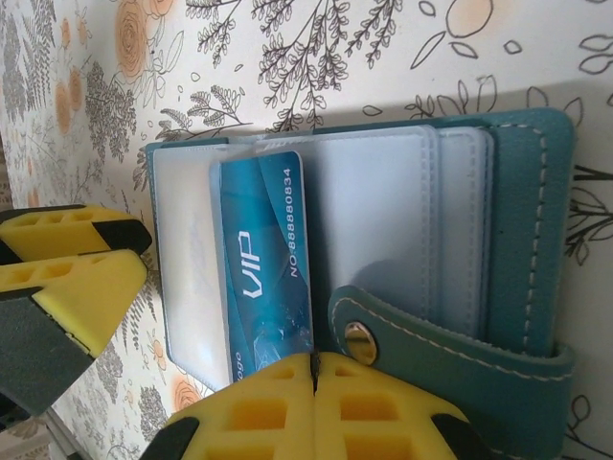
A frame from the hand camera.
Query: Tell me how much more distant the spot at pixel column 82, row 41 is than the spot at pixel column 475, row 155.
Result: 6.6 inches
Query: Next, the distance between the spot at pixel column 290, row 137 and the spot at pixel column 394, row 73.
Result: 1.3 inches
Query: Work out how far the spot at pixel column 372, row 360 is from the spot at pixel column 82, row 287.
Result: 4.5 inches
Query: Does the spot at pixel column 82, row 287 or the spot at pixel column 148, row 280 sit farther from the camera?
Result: the spot at pixel column 148, row 280
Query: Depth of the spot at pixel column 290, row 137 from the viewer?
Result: 4.1 inches
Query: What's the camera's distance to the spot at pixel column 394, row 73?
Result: 3.4 inches
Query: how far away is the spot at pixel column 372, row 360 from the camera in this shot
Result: 3.2 inches
